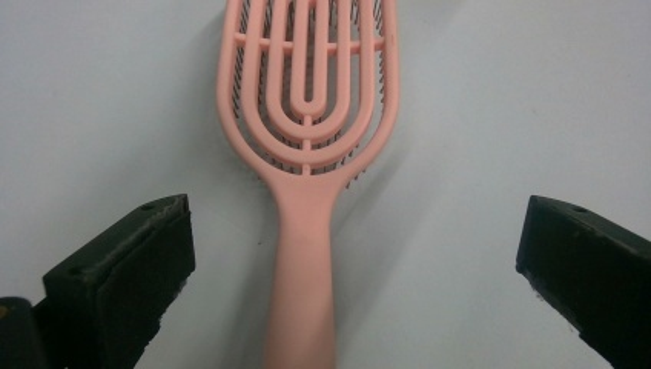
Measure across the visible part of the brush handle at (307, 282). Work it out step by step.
True span ≈ 2.1 cm
Edges: (274, 282), (330, 282)
Span in pixels = 330 − 274 = 56 px
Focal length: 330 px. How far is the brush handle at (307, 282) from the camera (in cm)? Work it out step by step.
Distance from the camera = focal length × true span ÷ span in pixels = 330 × 2.1 ÷ 56 = 12.4 cm
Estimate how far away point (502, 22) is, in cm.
20.0
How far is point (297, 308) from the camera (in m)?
0.12
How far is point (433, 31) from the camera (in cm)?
19.2
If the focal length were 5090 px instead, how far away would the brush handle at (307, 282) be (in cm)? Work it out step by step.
Distance from the camera = focal length × true span ÷ span in pixels = 5090 × 2.1 ÷ 56 = 190.9 cm
